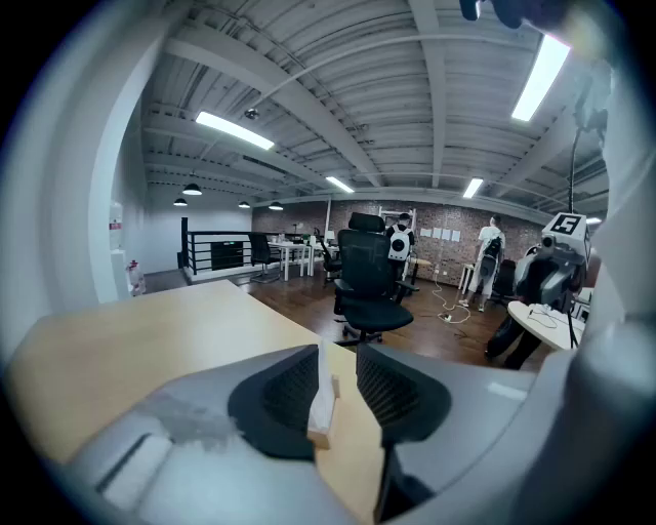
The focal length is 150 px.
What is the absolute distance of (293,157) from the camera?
3.233 m

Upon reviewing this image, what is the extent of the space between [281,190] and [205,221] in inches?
111.16

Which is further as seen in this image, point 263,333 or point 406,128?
point 406,128

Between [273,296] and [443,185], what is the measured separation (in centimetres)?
471.0

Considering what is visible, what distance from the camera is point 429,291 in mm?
3162

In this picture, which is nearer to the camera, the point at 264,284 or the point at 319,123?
the point at 319,123

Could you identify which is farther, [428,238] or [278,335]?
[428,238]

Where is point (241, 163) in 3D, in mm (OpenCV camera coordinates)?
(-2122, -2402, 2942)

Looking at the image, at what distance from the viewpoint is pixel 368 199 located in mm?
4396

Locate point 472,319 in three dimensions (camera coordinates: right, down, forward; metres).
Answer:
(2.314, 0.889, 1.964)

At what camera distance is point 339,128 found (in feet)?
6.493

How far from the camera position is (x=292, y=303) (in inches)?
84.28

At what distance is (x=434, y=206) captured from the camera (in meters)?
3.599

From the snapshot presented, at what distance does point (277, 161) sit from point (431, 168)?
344.8 centimetres

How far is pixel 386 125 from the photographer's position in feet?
6.006

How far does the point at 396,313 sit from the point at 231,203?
20.094 feet

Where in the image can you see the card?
(322, 374)

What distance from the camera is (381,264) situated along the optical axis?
1314 millimetres
